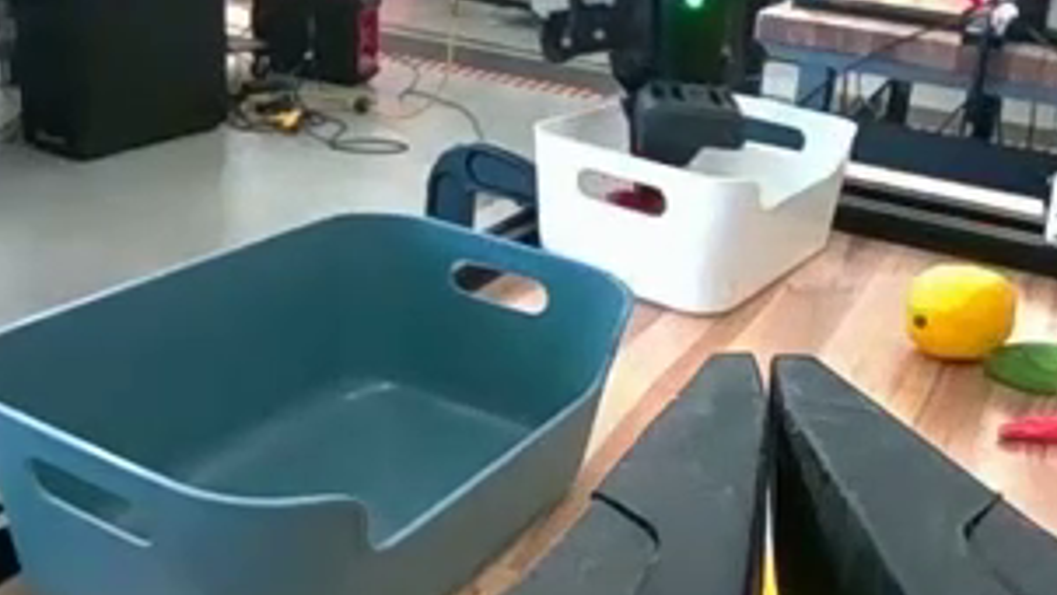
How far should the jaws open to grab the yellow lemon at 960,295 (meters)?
0.05
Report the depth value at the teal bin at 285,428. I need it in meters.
0.45
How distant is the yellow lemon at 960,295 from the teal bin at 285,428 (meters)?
0.33
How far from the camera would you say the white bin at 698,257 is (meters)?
0.60
